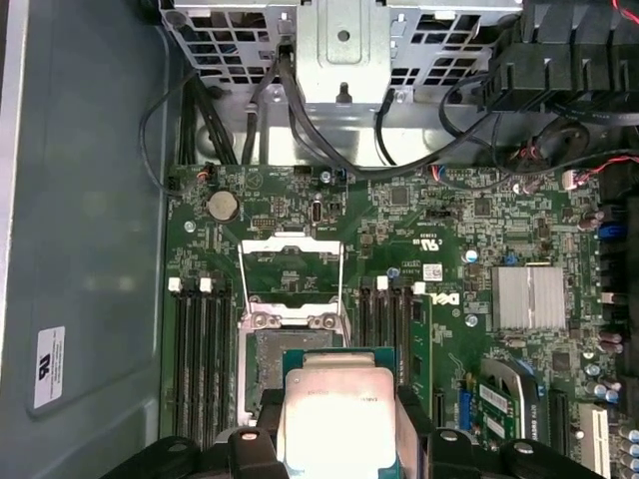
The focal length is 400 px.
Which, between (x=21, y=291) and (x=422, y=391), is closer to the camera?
(x=21, y=291)

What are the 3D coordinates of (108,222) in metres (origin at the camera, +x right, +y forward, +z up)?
(-0.108, 0.204, 0.011)

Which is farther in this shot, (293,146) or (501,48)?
(293,146)

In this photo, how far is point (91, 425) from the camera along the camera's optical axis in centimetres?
19.0

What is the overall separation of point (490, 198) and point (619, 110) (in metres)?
0.086

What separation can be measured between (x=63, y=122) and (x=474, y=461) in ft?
0.625

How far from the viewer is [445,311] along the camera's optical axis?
0.888 feet

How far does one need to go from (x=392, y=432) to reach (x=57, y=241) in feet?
0.506

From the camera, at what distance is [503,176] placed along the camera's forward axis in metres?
0.279

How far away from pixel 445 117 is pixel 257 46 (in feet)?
0.433

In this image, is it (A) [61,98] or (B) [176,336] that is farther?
(B) [176,336]

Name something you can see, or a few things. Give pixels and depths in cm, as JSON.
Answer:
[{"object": "cpu", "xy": [338, 415], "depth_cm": 14.9}]

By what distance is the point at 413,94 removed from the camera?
0.302 metres

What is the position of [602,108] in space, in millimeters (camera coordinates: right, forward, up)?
(157, 216, 75)

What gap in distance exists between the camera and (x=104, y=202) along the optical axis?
0.656ft

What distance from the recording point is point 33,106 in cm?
13.6

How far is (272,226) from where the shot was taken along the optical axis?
276 mm

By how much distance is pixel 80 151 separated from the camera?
0.581ft
